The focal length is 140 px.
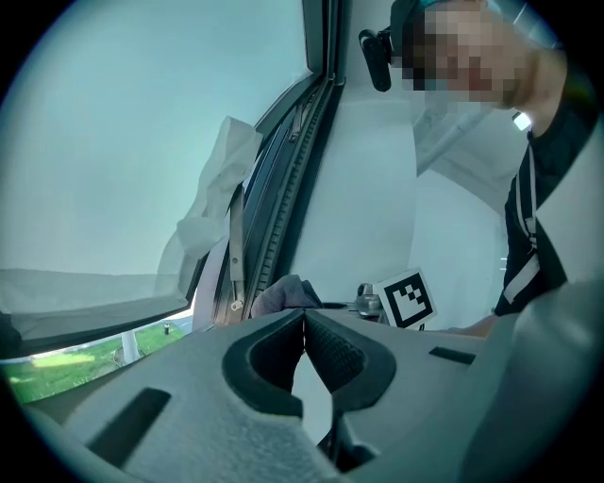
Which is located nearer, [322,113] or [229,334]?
[229,334]

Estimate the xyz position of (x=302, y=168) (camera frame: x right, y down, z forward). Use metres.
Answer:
(0.001, -0.150, 0.282)

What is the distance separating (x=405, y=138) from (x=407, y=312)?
47.6 cm

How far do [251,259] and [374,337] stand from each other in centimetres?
25.5

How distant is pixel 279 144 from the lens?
32.7 centimetres

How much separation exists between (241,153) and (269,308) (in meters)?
0.270

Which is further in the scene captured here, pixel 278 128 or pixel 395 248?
pixel 278 128

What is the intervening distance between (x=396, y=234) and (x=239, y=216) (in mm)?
351

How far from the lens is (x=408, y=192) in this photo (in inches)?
11.84

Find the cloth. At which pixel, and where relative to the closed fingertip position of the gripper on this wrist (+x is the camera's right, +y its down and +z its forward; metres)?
(283, 295), offset (-0.032, 0.020, 0.067)

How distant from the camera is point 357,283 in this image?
28.6cm

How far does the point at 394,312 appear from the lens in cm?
12.5

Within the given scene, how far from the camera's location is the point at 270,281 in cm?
27.1

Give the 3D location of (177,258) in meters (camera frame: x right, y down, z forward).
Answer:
(-0.255, 0.041, 0.238)

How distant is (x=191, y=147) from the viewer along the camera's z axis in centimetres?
17.8

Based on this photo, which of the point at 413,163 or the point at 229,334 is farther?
the point at 413,163

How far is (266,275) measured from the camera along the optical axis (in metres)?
0.258

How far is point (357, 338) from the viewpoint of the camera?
0.208ft
